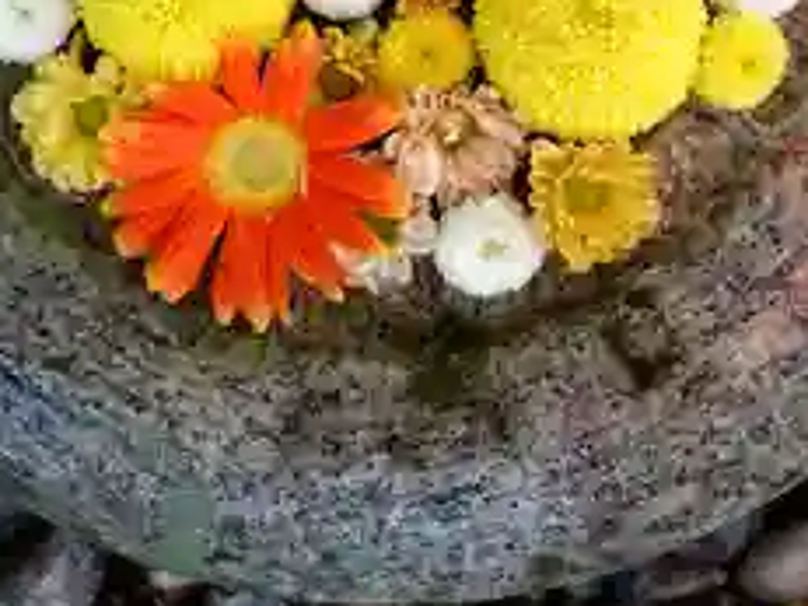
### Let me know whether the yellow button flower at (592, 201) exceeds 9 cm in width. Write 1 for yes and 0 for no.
0

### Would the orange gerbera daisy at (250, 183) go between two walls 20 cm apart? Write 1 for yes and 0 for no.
1

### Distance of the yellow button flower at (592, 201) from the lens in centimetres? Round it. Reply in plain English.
Seen from the camera, the yellow button flower at (592, 201) lies at a depth of 112 cm.

